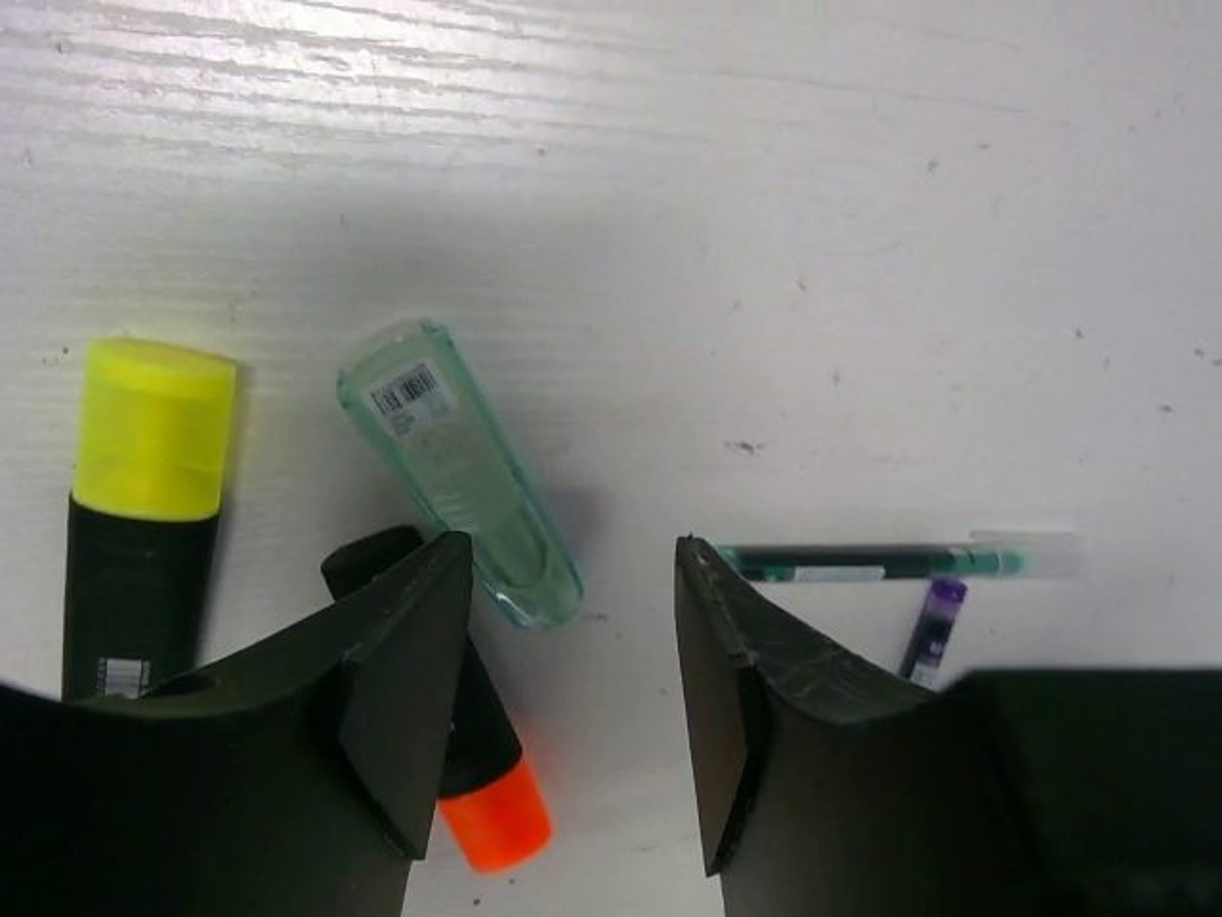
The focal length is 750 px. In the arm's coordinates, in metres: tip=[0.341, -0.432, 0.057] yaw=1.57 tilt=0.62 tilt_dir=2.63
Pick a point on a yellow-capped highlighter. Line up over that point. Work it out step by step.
Yellow-capped highlighter: at (159, 400)
Where the gripper would land: (529, 490)
Offset right in the image ≈ -0.073 m
Offset up in the image ≈ 0.030 m
Image right, in the arm's axes = (cos(yaw), sin(yaw)) = (cos(1.57), sin(1.57)) = (0.001, 1.000)
Image up, in the arm's axes = (-sin(yaw), cos(yaw)) = (-1.000, 0.001)
Move = offset right * image right + offset up * image up = -0.073 * (0.001, 1.000) + 0.030 * (-1.000, 0.001) = (-0.030, -0.073) m
Target = tip + move = (0.341, -0.432) + (-0.030, -0.073) = (0.311, -0.505) m
Length of the move = sqrt((-0.030)^2 + (-0.073)^2) = 0.079 m
Lined up to begin with (within 0.02 m)? 0.079 >= 0.02, so no
